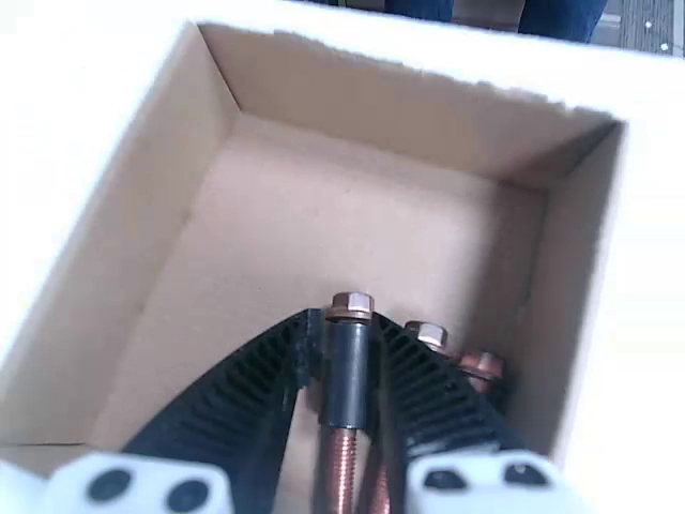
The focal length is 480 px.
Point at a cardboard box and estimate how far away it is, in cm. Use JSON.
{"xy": [353, 96], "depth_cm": 18.1}
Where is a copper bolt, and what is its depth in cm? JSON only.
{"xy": [350, 306], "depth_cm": 14.8}
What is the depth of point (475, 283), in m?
0.18
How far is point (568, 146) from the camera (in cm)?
16.3
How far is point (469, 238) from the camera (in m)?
0.19
